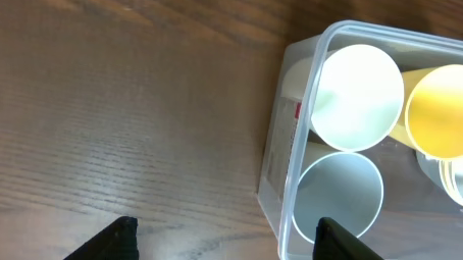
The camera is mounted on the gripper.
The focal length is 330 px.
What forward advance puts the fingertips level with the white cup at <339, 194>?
~6.4 inches
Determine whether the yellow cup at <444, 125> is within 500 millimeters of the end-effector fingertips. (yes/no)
yes
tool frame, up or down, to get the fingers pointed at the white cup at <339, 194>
down
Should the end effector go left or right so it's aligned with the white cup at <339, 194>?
right
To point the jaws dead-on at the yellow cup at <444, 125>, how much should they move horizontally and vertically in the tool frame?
right by 7.5 inches / down by 2.3 inches
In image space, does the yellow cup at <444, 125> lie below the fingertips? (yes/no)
no
